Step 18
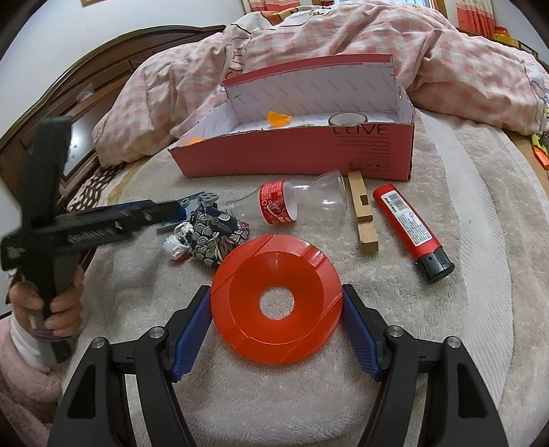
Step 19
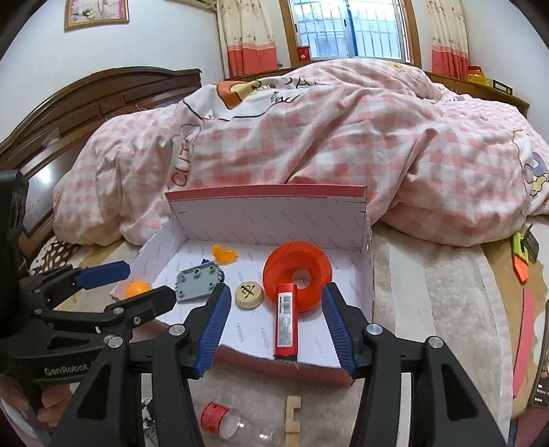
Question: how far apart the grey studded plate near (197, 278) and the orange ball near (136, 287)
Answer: around 8.1 centimeters

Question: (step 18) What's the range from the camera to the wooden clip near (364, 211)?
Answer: around 13.6 centimeters

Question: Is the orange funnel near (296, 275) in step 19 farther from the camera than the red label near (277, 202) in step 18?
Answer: yes

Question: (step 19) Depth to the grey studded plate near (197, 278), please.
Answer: around 25.2 centimeters

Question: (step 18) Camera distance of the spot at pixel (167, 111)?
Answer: around 39.5 centimeters

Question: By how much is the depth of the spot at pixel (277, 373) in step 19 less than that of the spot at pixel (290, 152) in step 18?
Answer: 4.1 centimeters

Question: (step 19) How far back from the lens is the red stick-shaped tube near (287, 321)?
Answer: around 17.4 centimeters

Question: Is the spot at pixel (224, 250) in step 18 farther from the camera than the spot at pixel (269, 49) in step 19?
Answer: no

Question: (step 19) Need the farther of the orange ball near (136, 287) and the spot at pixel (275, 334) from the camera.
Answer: the orange ball near (136, 287)

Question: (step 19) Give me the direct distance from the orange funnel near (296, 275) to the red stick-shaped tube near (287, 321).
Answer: around 6.2 centimeters

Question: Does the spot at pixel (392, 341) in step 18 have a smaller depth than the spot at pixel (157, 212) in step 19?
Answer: yes

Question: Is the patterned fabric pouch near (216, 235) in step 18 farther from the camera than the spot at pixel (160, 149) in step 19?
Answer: no

